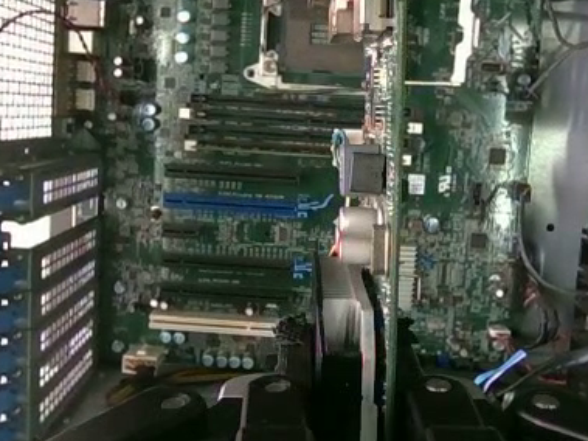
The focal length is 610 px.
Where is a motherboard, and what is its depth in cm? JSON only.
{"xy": [221, 93], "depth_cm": 40.7}
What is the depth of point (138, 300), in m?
0.420
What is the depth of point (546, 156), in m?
0.420
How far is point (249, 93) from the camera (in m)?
0.407
